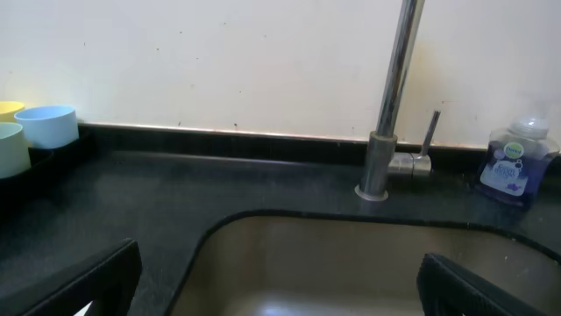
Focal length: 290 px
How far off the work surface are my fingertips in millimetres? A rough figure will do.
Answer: ~164 millimeters.
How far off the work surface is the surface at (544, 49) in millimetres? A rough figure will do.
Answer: ~204 millimeters.
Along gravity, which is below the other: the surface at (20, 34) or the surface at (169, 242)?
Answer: The surface at (169, 242).
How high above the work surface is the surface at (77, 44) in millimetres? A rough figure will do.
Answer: ~177 millimeters.
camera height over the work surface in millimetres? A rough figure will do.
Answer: ~240 millimeters.
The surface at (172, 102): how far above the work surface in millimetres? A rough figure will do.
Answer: ~92 millimeters.
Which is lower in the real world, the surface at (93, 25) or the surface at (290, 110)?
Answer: The surface at (290, 110).
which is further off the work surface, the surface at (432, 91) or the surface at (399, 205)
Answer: The surface at (432, 91).
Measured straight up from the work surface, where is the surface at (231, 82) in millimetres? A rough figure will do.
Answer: ~131 millimeters.
